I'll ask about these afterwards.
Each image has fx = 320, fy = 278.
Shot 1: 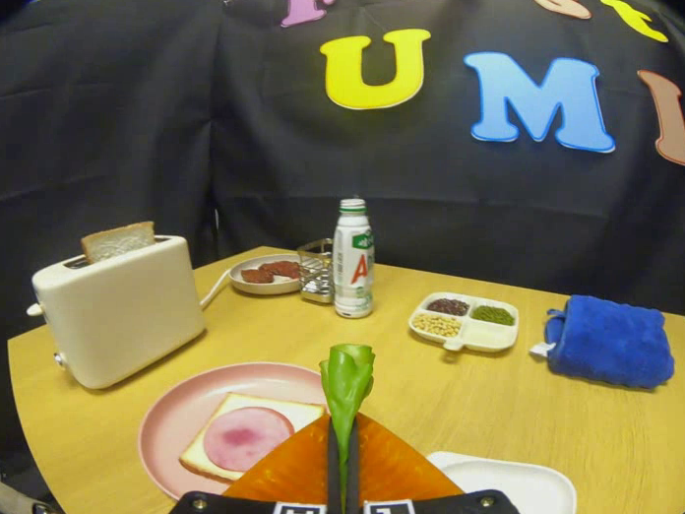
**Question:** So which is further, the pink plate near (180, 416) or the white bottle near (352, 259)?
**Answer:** The white bottle.

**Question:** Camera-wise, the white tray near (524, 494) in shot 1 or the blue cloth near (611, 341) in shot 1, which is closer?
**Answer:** The white tray.

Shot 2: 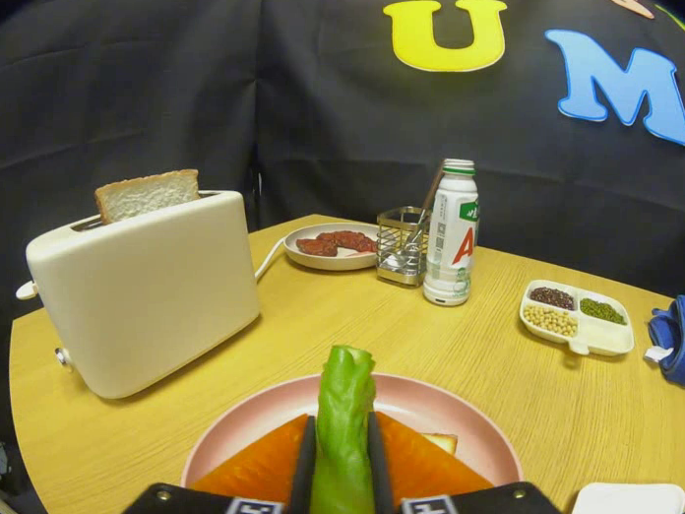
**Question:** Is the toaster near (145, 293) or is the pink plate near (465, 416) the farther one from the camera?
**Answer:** The toaster.

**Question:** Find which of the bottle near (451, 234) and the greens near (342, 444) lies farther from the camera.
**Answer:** The bottle.

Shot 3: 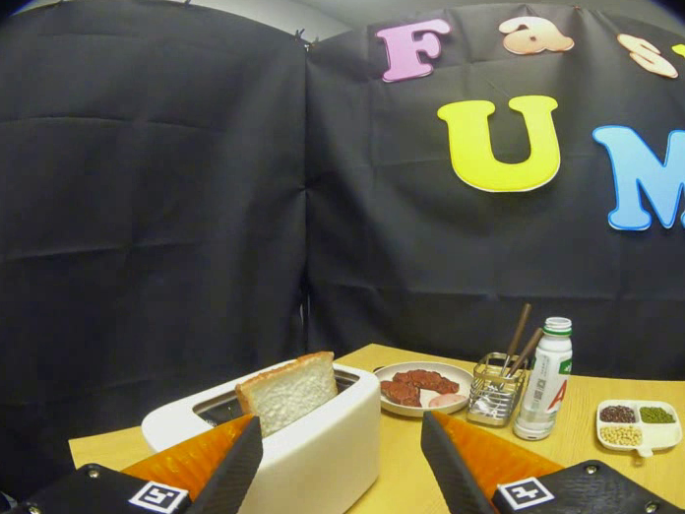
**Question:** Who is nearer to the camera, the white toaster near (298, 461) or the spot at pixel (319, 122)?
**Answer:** The white toaster near (298, 461).

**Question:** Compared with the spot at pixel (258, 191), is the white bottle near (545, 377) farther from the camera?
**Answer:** No.

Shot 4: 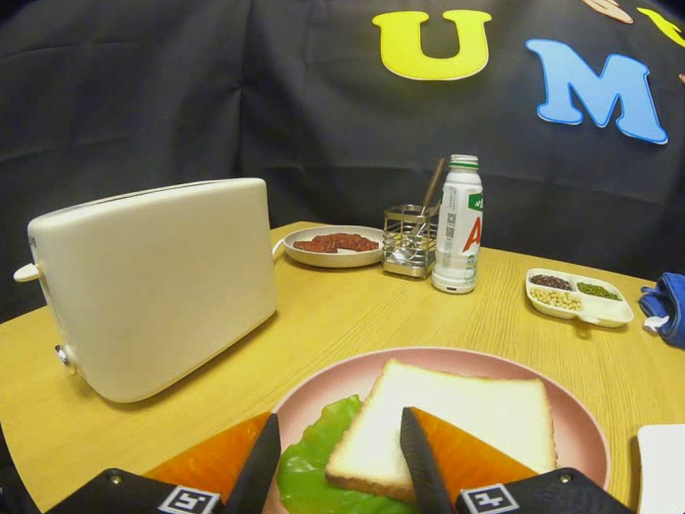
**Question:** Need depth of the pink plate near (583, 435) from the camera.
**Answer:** 12.7 cm.

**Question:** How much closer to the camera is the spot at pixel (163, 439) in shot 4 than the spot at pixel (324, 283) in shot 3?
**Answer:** 77.7 cm.

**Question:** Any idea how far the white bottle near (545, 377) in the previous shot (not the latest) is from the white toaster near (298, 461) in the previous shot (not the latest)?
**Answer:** 31.9 cm.

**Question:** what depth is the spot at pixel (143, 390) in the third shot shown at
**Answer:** 59.3 cm.

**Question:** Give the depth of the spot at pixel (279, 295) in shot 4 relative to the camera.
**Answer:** 40.1 cm.

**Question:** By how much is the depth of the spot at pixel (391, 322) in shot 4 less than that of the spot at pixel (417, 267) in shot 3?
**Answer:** 43.7 cm.

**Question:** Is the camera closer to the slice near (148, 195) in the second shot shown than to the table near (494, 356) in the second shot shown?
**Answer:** Yes.

